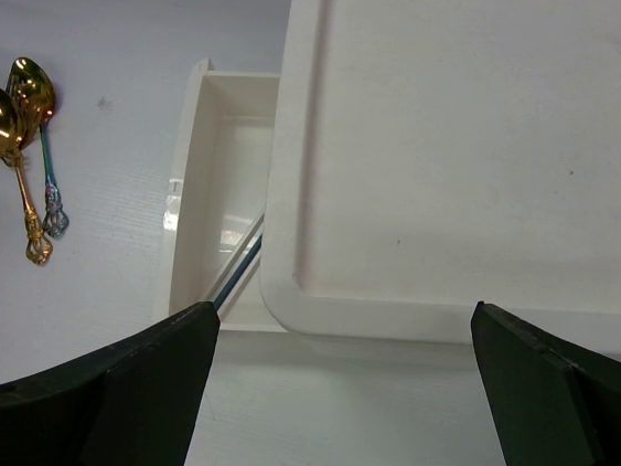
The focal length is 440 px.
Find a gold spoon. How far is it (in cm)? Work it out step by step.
Pixel: (30, 87)
Edges: (22, 58), (66, 229)
Size in pixels = sqrt((66 - 22)**2 + (229 - 58)**2) = 177 px
Physical size ~ 19.1 cm
Depth = focal length * physical size / size in pixels = 440 * 19.1 / 177 = 47.5 cm
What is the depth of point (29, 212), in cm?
44.4
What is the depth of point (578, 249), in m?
0.189
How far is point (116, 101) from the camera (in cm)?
47.9
